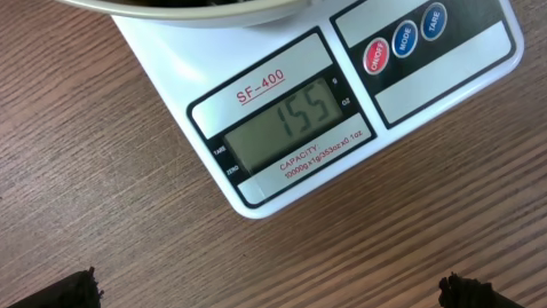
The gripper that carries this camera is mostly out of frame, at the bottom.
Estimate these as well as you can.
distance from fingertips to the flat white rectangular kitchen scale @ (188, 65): 4.1 inches
